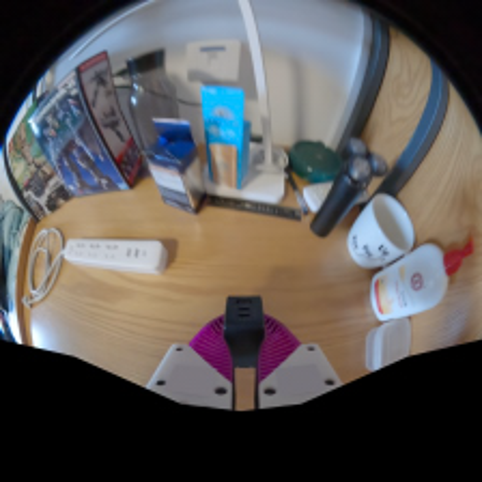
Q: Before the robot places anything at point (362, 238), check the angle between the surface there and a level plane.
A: approximately 87 deg
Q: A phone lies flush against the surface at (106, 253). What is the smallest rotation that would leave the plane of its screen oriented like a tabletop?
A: approximately 1 deg
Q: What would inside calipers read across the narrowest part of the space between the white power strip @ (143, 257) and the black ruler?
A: approximately 4 inches
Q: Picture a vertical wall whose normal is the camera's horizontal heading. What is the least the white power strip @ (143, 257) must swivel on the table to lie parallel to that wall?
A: approximately 0 deg
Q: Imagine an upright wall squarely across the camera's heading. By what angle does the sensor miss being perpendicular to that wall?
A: approximately 26 deg
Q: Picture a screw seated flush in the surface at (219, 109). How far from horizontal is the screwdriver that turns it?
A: approximately 1 deg
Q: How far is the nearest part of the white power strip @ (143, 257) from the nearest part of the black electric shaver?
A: approximately 8 inches
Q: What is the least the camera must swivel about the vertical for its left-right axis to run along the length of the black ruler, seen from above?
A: approximately 8 deg
